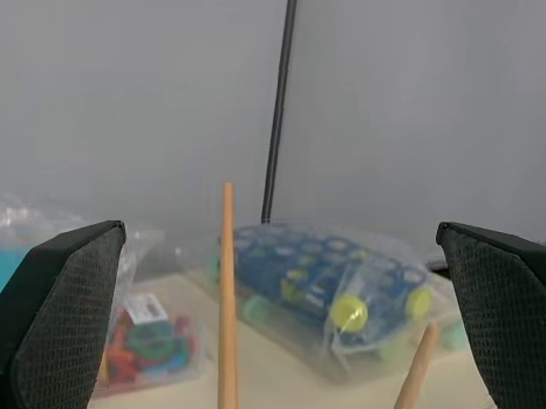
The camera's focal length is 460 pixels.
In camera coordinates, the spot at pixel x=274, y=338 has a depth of 49.5 centimeters.
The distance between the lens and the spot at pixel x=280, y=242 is 57.0 centimeters.
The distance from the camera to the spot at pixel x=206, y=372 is 45.1 centimeters.
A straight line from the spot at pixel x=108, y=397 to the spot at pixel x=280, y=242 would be 26.4 centimeters long.
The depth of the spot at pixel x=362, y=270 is 49.1 centimeters.
